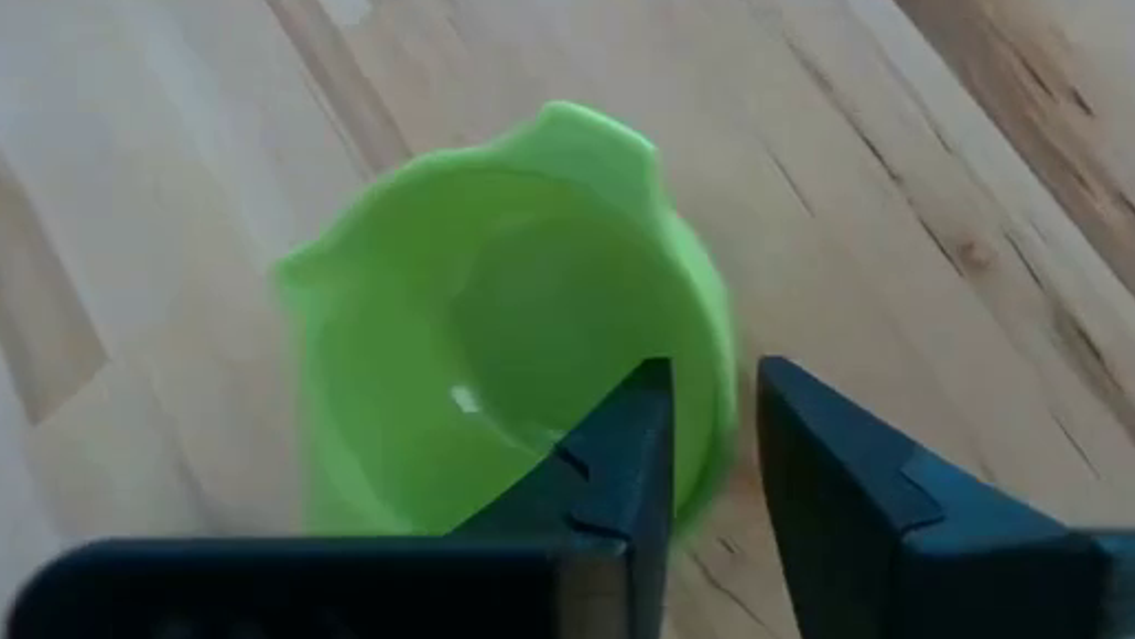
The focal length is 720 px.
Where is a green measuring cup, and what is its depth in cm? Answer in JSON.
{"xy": [488, 342], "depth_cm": 12.6}
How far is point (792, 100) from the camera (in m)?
0.124
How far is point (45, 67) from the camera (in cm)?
17.5
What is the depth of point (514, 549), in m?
0.035
